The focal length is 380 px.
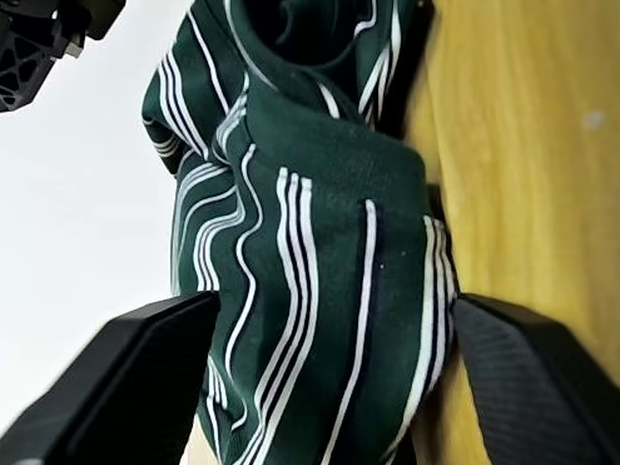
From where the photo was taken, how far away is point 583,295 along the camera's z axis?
74 millimetres

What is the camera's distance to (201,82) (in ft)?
0.581

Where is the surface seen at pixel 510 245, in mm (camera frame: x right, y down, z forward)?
(49, 3, 91)

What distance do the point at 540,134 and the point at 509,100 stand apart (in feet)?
0.046

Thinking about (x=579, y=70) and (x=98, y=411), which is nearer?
(x=98, y=411)

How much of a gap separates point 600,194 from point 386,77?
0.075 metres

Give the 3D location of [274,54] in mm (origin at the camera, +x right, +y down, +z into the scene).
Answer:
(-11, -58, 130)

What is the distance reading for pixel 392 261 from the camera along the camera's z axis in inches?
4.03

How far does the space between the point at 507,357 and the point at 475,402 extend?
0.018 metres

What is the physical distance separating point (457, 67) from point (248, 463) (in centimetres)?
13.0

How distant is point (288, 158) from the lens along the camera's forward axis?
0.391 ft

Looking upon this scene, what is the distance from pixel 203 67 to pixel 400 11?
3.58 inches

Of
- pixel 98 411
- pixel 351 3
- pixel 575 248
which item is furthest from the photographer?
pixel 351 3

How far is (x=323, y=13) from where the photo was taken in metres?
0.140

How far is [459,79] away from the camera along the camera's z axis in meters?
0.113

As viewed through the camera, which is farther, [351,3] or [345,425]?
[351,3]

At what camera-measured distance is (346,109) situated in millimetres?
122

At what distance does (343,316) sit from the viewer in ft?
0.338

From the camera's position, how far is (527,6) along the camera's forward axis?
0.311ft

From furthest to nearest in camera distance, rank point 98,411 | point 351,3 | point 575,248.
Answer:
point 351,3, point 575,248, point 98,411

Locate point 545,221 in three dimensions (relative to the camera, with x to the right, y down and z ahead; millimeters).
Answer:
(53, -2, 84)

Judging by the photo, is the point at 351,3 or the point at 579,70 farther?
the point at 351,3

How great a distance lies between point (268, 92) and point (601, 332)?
109mm
